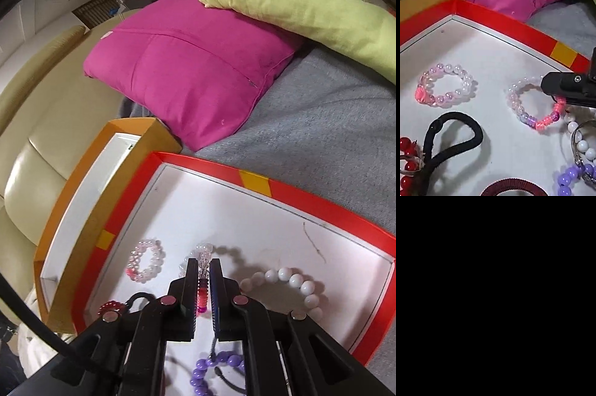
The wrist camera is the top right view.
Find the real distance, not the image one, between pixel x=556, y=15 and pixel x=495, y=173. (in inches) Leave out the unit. 12.5
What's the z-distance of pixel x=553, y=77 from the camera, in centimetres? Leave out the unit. 17.3
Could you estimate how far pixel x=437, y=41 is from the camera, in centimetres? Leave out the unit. 21.9
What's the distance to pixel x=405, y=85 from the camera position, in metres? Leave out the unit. 0.171
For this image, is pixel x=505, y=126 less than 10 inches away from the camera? Yes
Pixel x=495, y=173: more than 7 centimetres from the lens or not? Yes
